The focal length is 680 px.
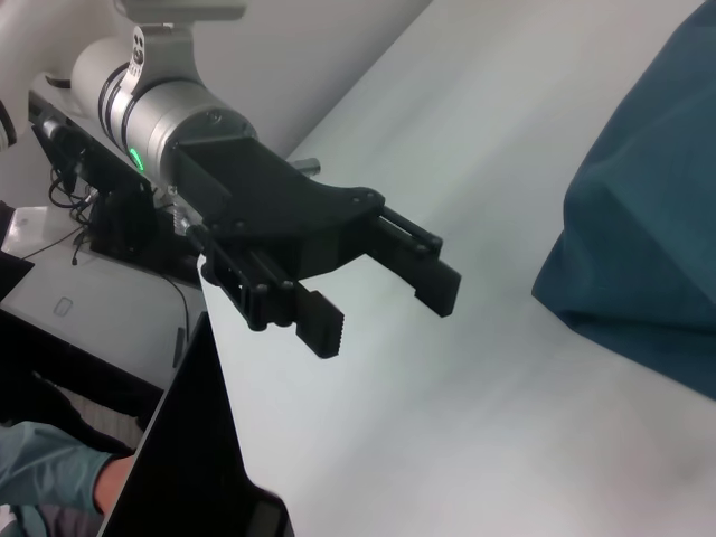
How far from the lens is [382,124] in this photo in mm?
657

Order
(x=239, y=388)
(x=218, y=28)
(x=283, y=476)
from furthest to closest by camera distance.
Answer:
1. (x=218, y=28)
2. (x=239, y=388)
3. (x=283, y=476)

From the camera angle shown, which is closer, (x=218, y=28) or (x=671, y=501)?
(x=671, y=501)

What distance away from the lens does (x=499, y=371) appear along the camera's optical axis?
368 millimetres

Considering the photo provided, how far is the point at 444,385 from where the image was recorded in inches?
15.34

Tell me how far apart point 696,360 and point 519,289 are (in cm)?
11.6

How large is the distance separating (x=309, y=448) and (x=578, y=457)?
19.5cm

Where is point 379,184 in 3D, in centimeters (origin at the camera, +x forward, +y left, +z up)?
(59.1, -1.3, 7.6)

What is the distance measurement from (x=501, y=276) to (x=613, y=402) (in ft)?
0.387

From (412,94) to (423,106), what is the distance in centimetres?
3.8

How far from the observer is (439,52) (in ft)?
2.169

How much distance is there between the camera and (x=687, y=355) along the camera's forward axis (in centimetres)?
29.6

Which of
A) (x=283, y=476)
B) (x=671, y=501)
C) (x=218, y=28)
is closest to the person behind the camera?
(x=671, y=501)

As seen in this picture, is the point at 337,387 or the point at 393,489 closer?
the point at 393,489

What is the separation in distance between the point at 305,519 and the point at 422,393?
0.338 ft

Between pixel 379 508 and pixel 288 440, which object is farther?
pixel 288 440

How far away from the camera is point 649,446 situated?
28.5cm

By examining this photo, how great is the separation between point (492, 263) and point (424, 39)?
36.6cm

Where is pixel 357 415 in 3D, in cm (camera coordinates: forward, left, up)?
(42.9, 0.5, -9.2)

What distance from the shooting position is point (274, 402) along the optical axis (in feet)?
1.662

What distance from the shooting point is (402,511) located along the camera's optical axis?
357 mm

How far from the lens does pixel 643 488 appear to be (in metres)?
0.277

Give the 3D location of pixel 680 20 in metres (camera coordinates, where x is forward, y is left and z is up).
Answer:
(0.431, -0.199, 0.158)
